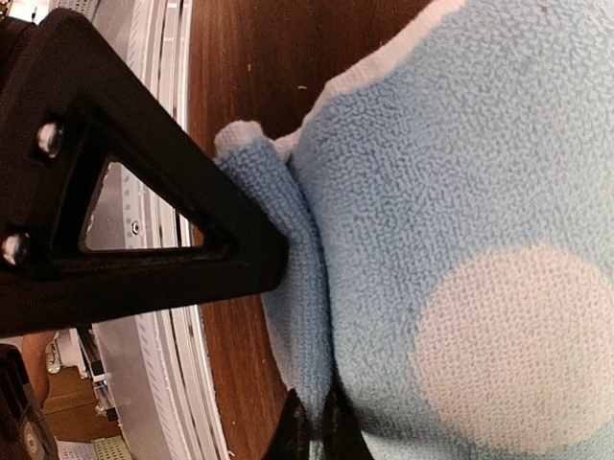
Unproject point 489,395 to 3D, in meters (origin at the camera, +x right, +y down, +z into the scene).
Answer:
(0.035, 0.033, 0.051)

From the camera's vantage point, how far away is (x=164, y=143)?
6.1 centimetres

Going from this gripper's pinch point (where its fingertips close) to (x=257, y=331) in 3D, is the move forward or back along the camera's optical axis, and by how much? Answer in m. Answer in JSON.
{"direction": "forward", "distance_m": 0.033}

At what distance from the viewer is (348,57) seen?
8.4 cm

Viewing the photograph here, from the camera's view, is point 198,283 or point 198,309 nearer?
point 198,283

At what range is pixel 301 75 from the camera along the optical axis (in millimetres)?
97

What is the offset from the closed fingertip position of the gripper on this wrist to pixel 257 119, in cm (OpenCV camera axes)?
(-2.1, -9.4, 2.2)

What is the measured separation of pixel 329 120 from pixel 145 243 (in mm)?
178

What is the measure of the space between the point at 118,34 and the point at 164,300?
36.9 centimetres

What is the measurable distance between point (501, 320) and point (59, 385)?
265.3cm

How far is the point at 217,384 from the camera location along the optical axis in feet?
0.520

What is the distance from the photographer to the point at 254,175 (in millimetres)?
83

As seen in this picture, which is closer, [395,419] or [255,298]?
[395,419]

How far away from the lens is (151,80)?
0.630 ft

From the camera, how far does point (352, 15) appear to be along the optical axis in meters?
0.081

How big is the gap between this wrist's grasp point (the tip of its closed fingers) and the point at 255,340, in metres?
0.043

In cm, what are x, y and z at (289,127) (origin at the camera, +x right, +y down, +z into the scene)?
(-0.7, -3.3, 10.3)

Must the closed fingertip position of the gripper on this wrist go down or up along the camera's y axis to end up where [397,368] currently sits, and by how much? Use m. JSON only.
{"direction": "up", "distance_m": 0.024}

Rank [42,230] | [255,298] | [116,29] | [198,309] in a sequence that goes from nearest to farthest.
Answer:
[42,230] → [255,298] → [198,309] → [116,29]

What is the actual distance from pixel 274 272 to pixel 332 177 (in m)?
0.029

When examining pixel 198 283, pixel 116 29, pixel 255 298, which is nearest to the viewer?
pixel 198 283

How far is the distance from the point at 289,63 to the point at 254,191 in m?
0.050

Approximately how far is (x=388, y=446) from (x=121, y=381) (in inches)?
17.78

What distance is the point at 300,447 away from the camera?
62 millimetres

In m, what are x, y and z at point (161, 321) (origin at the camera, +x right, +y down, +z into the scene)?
(-0.104, 0.065, 0.203)

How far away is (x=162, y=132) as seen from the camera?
60mm

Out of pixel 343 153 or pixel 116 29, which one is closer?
pixel 343 153
